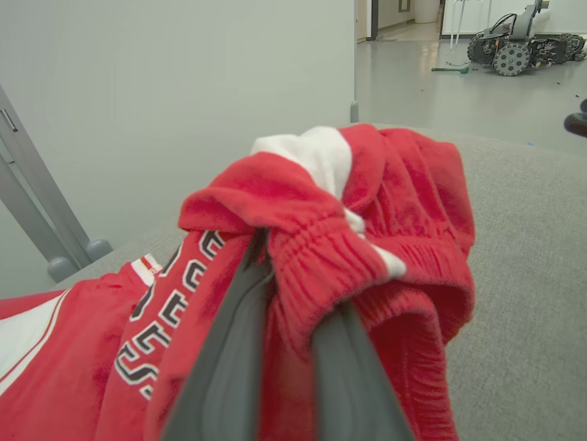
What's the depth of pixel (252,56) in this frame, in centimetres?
70 cm
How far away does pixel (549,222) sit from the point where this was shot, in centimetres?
30 cm
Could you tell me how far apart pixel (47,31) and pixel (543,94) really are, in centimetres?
242 cm
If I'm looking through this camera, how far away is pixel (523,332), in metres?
0.21 m
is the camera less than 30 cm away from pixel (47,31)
no
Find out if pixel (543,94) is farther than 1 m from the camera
yes
